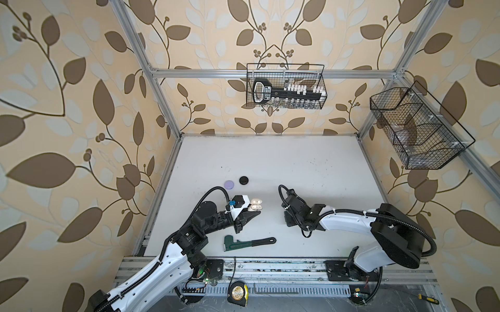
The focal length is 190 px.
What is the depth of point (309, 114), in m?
1.140
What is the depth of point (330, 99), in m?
1.064
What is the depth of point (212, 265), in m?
0.765
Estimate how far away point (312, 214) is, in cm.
64.9
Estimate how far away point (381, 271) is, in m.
0.713
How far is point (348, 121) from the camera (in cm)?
118.2
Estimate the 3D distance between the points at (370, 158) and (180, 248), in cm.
112.4
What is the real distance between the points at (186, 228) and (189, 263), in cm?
13.4
